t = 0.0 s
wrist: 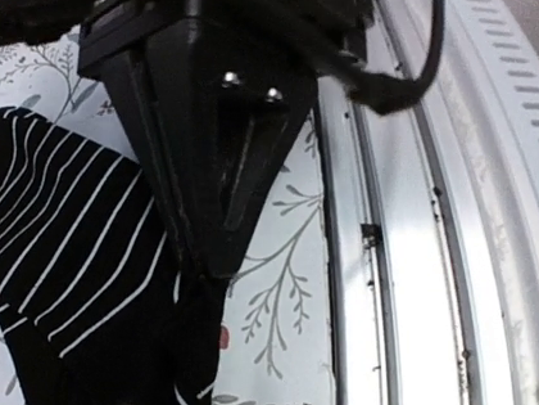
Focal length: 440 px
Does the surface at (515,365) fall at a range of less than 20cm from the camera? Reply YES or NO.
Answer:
YES.
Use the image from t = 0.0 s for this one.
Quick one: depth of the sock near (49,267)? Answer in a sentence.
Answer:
The camera depth at the sock near (49,267) is 15.5cm.
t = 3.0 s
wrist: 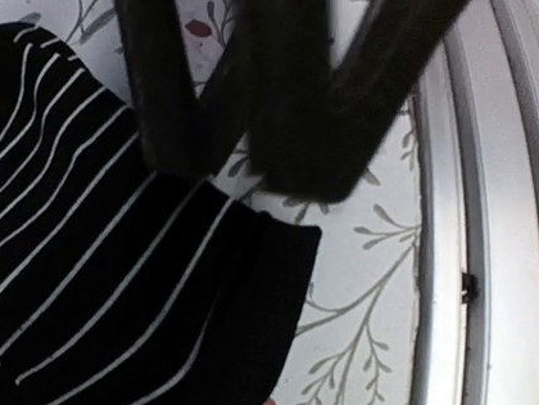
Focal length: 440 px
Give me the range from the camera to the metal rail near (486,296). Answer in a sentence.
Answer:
Measured from the camera, the metal rail near (486,296) is 11.5cm away.
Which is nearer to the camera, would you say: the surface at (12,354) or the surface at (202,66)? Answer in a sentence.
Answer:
Of the surface at (12,354) and the surface at (202,66), the camera is closer to the surface at (12,354).
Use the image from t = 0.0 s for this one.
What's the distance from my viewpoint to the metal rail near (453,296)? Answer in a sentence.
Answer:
The estimated depth of the metal rail near (453,296) from the camera is 14.6cm.
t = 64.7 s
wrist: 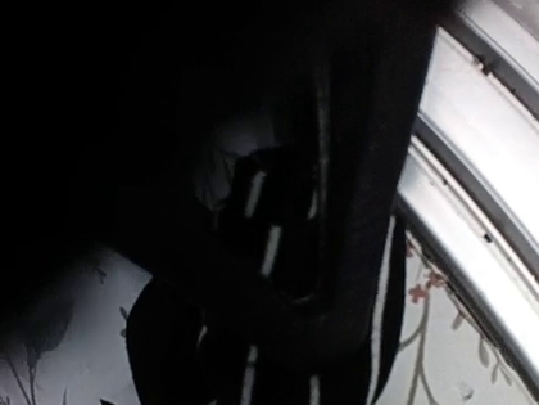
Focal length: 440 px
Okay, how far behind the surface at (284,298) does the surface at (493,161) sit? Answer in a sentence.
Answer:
The camera's distance to the surface at (493,161) is greater than its distance to the surface at (284,298) by 2.8cm.
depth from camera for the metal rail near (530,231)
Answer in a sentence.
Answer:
The metal rail near (530,231) sits 9.2cm from the camera.
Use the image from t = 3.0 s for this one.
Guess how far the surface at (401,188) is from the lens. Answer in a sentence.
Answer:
The surface at (401,188) is at a depth of 12.7cm.
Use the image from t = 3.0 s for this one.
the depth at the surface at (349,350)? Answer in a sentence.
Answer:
The distance between the camera and the surface at (349,350) comes out to 10.9cm.
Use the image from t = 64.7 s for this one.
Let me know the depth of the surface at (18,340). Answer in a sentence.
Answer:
Relative to the camera, the surface at (18,340) sits at a depth of 12.3cm.
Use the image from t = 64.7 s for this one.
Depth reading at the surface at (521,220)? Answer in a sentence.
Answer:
The distance between the lens and the surface at (521,220) is 9.3cm.
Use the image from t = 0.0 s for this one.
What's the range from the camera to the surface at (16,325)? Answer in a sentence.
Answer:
The z-distance from the camera to the surface at (16,325) is 14.5cm.
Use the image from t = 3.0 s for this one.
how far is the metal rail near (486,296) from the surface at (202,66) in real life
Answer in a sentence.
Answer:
From the surface at (202,66) to the metal rail near (486,296) it is 11.6cm.
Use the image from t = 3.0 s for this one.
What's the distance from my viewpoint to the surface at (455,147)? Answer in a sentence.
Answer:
The range from the camera to the surface at (455,147) is 13.4cm.
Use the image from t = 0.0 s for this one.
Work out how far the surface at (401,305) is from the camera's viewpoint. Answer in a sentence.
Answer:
The surface at (401,305) is at a depth of 14.6cm.
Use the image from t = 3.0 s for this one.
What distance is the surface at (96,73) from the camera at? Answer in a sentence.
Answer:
Measured from the camera, the surface at (96,73) is 14.1cm away.
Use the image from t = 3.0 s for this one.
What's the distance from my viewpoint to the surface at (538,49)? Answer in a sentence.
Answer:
The z-distance from the camera to the surface at (538,49) is 15.3cm.
